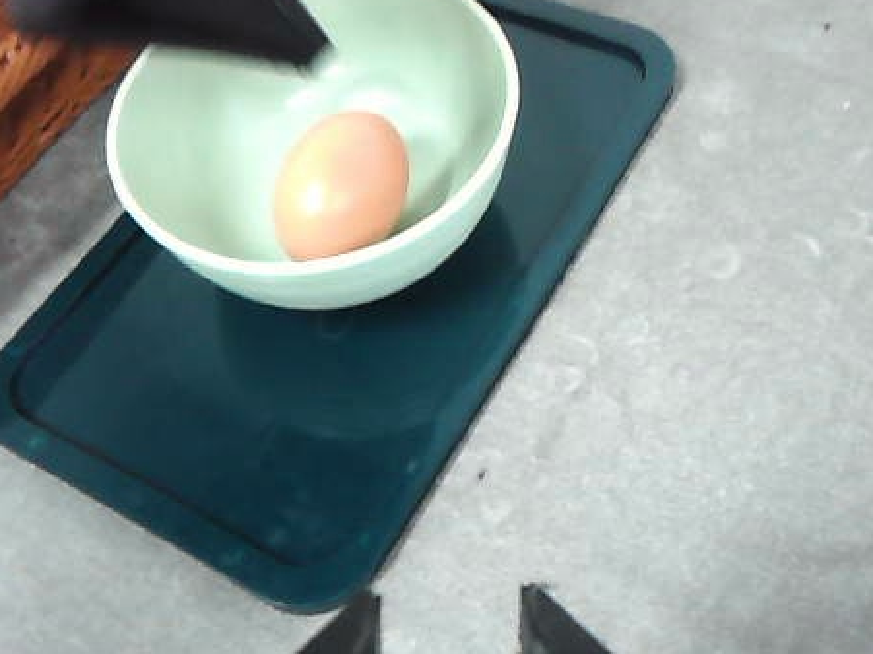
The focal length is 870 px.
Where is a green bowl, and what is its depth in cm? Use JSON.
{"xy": [204, 127], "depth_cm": 31.7}
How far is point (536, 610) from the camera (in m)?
0.116
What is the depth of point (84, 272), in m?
0.332
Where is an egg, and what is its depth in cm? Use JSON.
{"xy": [342, 185], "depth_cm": 28.9}
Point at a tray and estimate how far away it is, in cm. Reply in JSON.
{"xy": [278, 447], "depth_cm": 29.3}
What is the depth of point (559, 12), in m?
0.366
